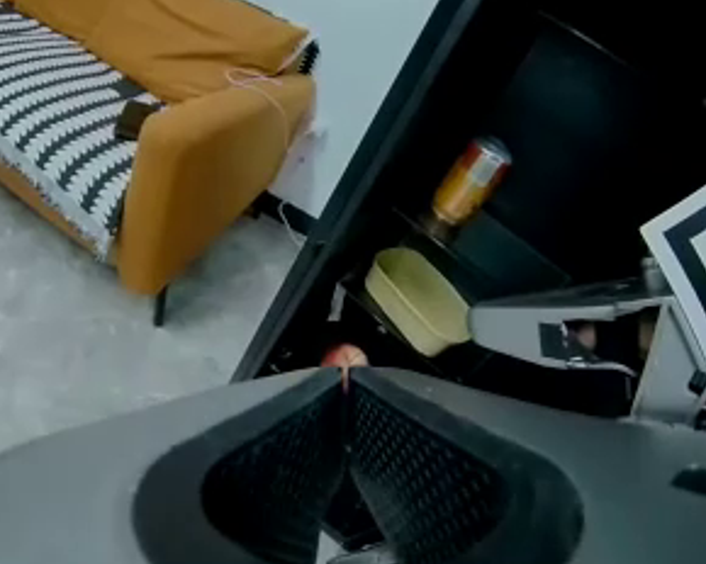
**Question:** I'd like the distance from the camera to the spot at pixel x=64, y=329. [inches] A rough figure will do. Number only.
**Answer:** 27

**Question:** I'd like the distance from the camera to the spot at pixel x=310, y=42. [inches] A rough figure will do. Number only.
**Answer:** 34

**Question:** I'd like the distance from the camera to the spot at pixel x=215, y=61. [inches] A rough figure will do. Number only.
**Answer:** 29

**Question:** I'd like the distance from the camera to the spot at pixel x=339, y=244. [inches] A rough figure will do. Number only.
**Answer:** 16

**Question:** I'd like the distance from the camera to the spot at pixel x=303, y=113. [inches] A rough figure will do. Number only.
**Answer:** 36

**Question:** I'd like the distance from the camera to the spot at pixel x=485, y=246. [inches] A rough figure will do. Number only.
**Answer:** 24

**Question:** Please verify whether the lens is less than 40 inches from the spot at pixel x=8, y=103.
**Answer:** yes

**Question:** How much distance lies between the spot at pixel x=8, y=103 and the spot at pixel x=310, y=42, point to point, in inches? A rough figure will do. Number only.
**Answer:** 30

